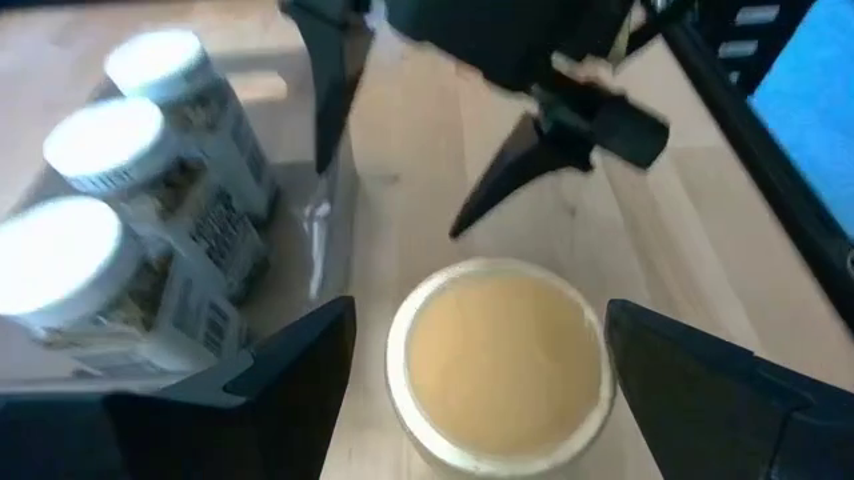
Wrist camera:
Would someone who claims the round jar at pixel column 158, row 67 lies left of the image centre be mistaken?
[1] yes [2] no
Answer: 2
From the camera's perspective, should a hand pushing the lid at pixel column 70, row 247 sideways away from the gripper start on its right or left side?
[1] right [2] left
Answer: 1
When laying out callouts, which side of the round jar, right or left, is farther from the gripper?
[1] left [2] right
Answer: 1
